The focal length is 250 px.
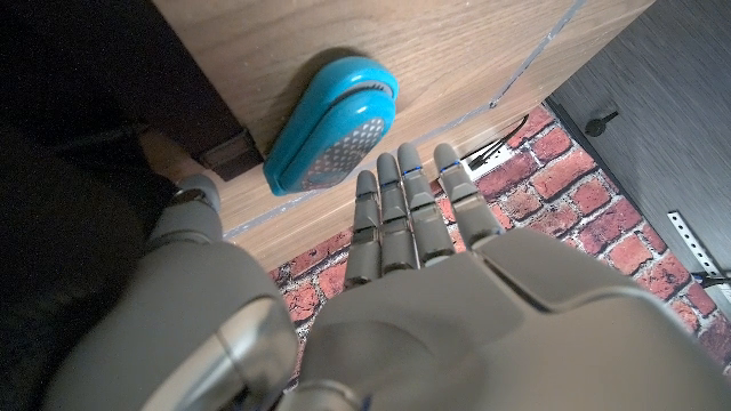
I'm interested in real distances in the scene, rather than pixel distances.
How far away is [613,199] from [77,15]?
32.83 inches

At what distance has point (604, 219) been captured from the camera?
1.867 ft

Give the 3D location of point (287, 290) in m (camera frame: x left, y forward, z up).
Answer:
(0.136, 0.476, -0.135)

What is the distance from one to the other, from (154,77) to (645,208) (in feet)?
6.751

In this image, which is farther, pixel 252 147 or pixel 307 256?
pixel 307 256

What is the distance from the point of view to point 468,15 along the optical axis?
14.7cm

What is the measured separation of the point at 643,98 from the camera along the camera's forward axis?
3.933 ft

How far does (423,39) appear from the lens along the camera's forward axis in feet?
0.472

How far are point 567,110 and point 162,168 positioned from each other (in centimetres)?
198.9

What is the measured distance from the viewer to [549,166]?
0.607 meters

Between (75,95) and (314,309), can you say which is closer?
(75,95)

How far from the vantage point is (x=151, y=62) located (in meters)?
0.083

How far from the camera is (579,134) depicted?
150.3cm

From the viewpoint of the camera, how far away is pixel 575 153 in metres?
0.610

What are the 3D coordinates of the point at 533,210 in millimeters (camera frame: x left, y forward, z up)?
(-394, 576, 3)

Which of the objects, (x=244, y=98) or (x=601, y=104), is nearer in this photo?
(x=244, y=98)

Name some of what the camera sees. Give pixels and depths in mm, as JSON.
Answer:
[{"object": "blue case", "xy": [331, 129], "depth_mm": 120}]

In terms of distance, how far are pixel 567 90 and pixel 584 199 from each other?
127.3 cm
